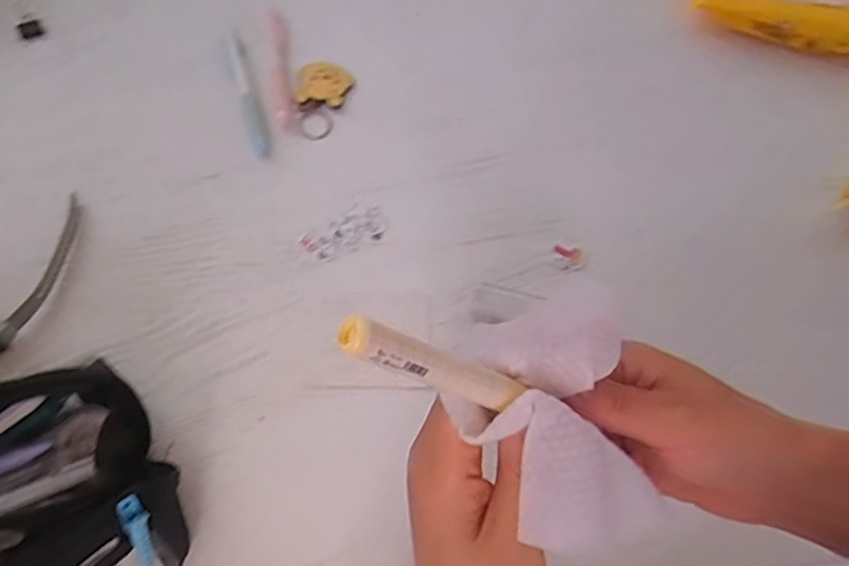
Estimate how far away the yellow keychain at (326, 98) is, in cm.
49.3
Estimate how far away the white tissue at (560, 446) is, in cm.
21.8
